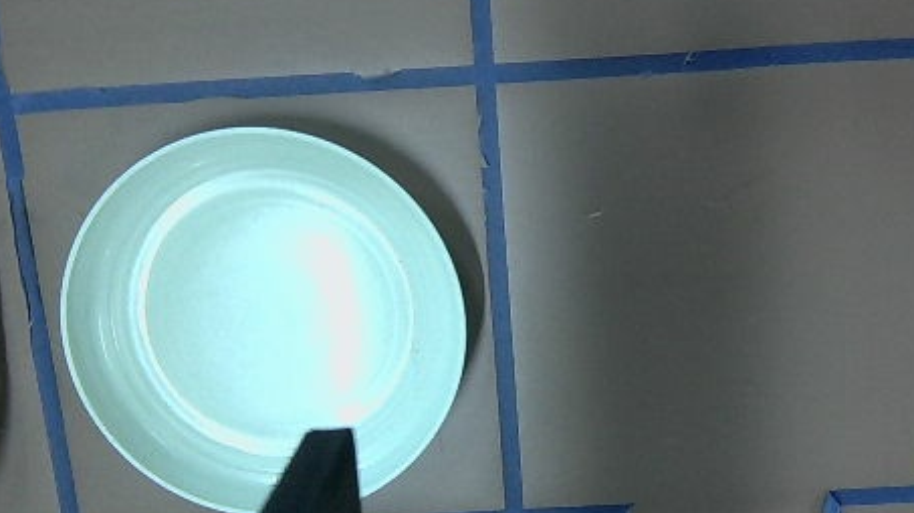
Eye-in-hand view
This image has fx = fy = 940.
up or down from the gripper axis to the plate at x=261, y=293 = down
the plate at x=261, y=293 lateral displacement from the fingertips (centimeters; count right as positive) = -17.6
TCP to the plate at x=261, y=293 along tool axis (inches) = 12.2
